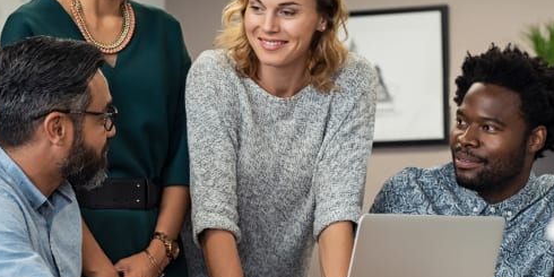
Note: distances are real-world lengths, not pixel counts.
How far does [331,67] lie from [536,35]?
2755 millimetres

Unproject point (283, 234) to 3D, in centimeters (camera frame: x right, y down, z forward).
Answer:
(1, 19, 235)

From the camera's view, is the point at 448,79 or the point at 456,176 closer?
the point at 456,176

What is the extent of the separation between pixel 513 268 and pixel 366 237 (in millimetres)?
748

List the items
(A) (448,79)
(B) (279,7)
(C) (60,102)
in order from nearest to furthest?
(C) (60,102)
(B) (279,7)
(A) (448,79)

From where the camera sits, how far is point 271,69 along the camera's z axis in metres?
2.37

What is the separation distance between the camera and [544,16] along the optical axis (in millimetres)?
5225

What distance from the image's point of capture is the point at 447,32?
5367mm

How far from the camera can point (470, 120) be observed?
8.75 ft

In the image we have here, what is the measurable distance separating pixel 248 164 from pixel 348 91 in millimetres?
254

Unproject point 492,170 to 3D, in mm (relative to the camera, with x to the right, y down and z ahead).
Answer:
(474, 70, 2610)

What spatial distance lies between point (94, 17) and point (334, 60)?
19.4 inches

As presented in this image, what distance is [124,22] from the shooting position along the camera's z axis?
243cm

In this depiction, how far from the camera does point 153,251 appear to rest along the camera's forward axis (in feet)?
7.53

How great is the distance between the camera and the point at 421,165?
5.41 m

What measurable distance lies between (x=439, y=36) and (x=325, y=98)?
10.2 ft

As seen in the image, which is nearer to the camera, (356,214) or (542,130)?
(356,214)

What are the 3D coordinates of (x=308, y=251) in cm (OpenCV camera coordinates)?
(6, 23, 243)

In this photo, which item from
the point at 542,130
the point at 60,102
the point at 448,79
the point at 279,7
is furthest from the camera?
the point at 448,79

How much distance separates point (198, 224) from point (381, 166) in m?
3.28

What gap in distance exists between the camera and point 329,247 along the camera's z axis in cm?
225

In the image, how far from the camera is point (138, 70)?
7.81 feet

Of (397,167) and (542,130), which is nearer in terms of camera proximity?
(542,130)
